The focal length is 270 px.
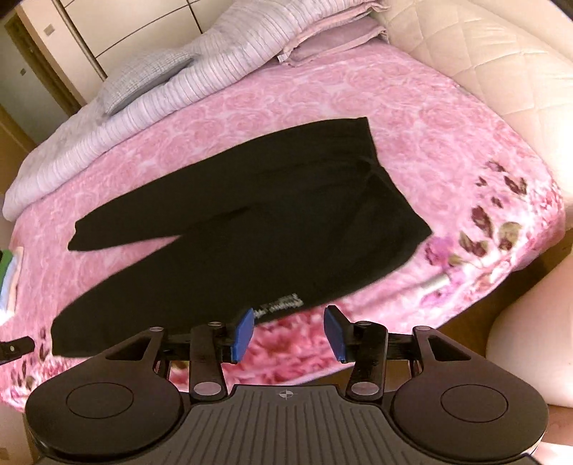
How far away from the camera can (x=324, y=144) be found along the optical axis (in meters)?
0.539

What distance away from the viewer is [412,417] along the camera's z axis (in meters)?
0.045

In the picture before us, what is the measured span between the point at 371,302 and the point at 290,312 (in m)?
0.123

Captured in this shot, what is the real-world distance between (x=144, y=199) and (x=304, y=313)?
0.517 metres

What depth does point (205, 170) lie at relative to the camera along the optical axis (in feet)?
2.001

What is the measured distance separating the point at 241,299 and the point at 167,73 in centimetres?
87.4

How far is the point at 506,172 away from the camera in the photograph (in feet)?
1.329

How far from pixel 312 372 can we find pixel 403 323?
16.9 centimetres

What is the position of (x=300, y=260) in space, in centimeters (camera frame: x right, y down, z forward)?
(2.2, 2.1, 43.0)

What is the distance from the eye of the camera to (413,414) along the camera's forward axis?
4.6 cm

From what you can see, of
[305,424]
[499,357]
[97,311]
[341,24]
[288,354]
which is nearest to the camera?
[305,424]

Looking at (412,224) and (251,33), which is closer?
(412,224)

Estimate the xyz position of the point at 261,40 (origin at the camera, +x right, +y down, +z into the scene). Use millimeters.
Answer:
(-80, -667, 667)

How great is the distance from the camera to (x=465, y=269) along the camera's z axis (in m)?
0.362

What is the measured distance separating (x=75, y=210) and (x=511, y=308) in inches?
60.75

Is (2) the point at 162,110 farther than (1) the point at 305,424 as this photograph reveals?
Yes

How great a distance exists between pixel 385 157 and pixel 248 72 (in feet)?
1.976

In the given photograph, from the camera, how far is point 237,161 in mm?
590

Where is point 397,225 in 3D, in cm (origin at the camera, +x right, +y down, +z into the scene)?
(18.3, -3.6, 41.3)

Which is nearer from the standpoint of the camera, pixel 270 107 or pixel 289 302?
pixel 289 302

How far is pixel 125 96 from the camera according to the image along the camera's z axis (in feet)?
2.357

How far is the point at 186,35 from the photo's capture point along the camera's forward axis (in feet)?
4.919

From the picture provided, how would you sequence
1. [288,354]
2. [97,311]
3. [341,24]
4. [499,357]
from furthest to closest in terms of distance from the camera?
1. [341,24]
2. [499,357]
3. [97,311]
4. [288,354]
